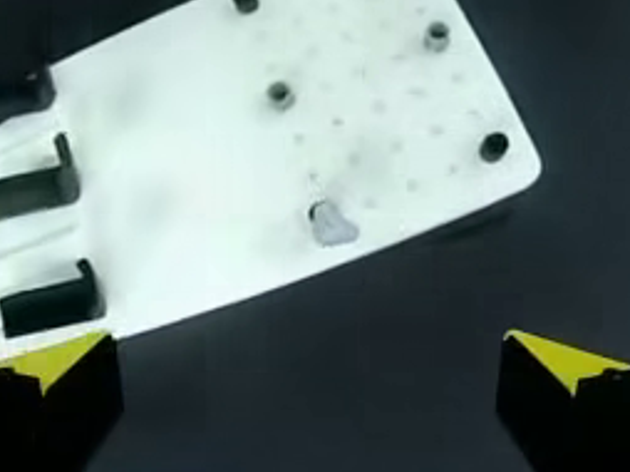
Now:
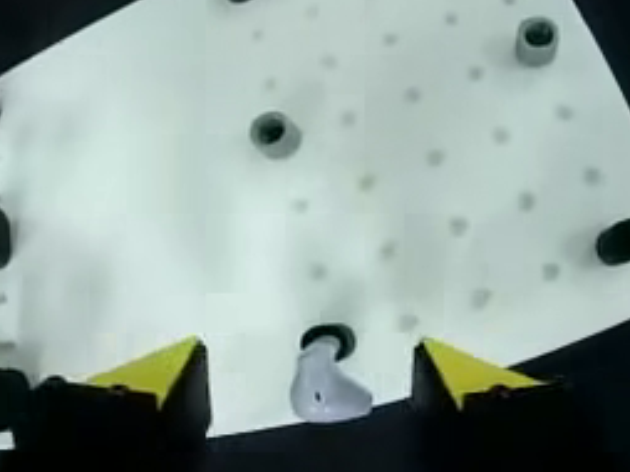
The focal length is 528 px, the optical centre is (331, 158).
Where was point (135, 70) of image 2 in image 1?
[172, 60]
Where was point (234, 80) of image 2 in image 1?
[248, 65]
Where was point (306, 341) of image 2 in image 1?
[311, 211]
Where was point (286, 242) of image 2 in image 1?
[291, 161]
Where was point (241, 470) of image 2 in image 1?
[269, 317]
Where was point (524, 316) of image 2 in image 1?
[438, 196]
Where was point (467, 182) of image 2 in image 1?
[399, 120]
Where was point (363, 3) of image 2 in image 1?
[329, 15]
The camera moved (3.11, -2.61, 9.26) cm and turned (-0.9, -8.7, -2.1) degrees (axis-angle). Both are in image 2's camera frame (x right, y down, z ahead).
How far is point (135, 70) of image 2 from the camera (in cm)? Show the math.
In image 1: (172, 60)
Lens distortion: too large to triangulate
Depth by eye ≈ 18.0 cm
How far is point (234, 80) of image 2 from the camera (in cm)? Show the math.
In image 1: (248, 65)
Lens distortion: small
Corrected for the turn = (248, 65) rotated by (0.9, 8.7, 2.1) degrees = (332, 56)
Disparity in x = 332 - 234 = 98 px
Pixels from centre = 332 - 331 = 1 px
Depth = (focal length × move right - pixels from centre × move ahead) / disparity = (528 × 3.11 - 1 × 9.26) / 98 = (1642.08 - 9.26) / 98 = 1632.82 / 98 = 16.7 cm
